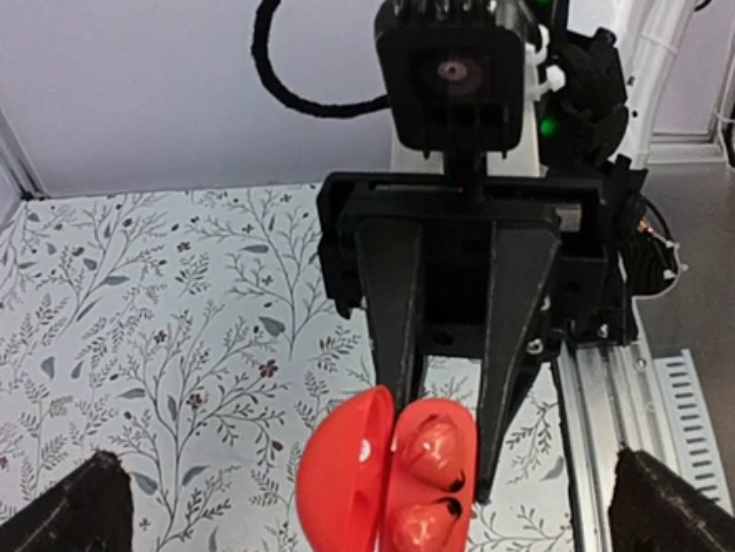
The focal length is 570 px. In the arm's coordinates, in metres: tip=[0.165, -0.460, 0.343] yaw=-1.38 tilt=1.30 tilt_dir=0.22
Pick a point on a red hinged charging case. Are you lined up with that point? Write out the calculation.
Red hinged charging case: at (376, 481)
Where the gripper would land if lowered vertically: (382, 530)
Gap right in the picture ≈ -0.001 m
Gap up in the picture ≈ 0.012 m
Picture right, in the arm's axes = (cos(yaw), sin(yaw)) = (cos(-1.38), sin(-1.38)) = (0.190, -0.982)
Picture up, in the arm's axes = (-sin(yaw), cos(yaw)) = (0.982, 0.190)
Move = gap right × picture right + gap up × picture up = -0.001 × (0.190, -0.982) + 0.012 × (0.982, 0.190) = (0.012, 0.003) m
Goal = tip + move = (0.165, -0.460) + (0.012, 0.003) = (0.177, -0.457) m
Distance to move = √(0.012² + 0.003²) = 0.012 m
Lined up (within 0.02 m)? 0.012 < 0.02, so yes
